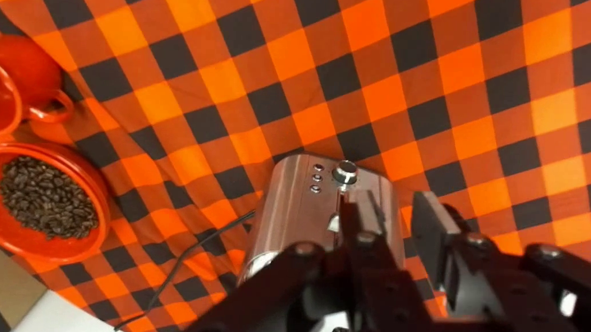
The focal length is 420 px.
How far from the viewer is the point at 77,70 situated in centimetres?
47.8

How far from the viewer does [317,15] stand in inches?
16.47

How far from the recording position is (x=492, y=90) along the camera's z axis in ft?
1.396

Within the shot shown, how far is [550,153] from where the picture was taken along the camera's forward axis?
17.58 inches

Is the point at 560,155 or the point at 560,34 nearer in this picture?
the point at 560,34

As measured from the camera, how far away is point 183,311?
0.651 meters

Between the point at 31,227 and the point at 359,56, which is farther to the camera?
the point at 31,227

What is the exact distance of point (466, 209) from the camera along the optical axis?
48.8 cm

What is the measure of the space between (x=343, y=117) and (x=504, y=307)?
38.3 cm

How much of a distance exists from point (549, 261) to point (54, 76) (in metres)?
0.508

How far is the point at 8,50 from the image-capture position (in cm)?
44.3

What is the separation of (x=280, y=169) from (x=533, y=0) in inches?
11.67

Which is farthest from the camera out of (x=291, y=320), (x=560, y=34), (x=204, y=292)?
(x=204, y=292)

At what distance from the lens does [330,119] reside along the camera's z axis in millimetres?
466

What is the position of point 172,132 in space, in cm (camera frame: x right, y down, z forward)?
(-14.2, -3.9, 49.7)

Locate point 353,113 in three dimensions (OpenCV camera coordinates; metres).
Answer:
(0.064, -0.058, 0.458)

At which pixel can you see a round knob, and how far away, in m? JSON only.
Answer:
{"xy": [344, 171], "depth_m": 0.434}

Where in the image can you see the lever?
[335,222]

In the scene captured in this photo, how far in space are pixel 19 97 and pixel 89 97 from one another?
78mm
